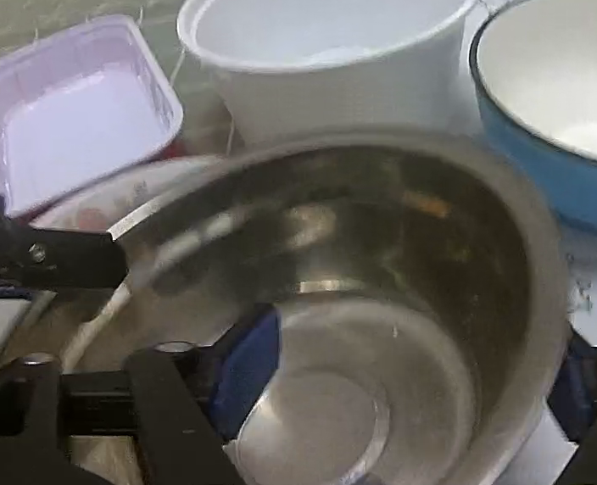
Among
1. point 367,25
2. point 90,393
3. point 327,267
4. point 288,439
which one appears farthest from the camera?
point 367,25

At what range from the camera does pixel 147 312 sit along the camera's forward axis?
0.193 m

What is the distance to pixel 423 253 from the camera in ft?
0.552

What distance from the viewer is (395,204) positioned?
6.78 inches

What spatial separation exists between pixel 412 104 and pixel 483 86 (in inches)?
1.55

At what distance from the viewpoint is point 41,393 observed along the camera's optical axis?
8.3 centimetres

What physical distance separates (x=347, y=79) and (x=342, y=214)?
0.088 metres

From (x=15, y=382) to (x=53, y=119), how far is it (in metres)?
0.342

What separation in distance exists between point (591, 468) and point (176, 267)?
0.151 metres

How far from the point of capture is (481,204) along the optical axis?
0.481 ft

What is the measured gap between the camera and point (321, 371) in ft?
0.578

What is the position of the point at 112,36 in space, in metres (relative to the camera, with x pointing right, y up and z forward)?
(-0.131, 0.136, 0.406)

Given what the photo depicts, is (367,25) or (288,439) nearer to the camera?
(288,439)

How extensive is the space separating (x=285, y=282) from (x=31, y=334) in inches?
3.11

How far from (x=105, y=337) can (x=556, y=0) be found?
10.10 inches

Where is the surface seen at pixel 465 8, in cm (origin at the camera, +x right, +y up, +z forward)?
(7.0, 10.0, 25.2)

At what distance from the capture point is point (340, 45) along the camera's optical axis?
363 mm

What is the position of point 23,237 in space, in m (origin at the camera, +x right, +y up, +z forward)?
(-0.075, 0.000, 0.161)

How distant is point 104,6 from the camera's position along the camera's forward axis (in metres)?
0.515

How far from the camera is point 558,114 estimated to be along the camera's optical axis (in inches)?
11.81

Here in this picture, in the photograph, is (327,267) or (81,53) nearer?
(327,267)

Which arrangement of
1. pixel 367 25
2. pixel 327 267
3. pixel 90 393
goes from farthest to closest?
pixel 367 25
pixel 327 267
pixel 90 393

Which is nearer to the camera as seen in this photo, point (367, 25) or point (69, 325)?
point (69, 325)
